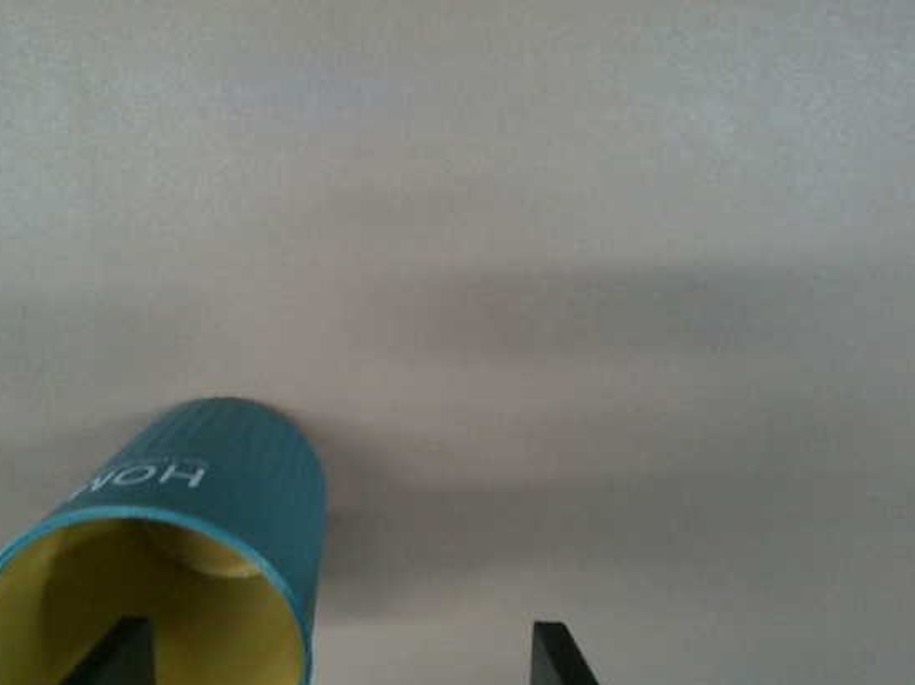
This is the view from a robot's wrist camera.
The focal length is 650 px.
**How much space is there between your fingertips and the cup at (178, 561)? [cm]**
11.6 centimetres

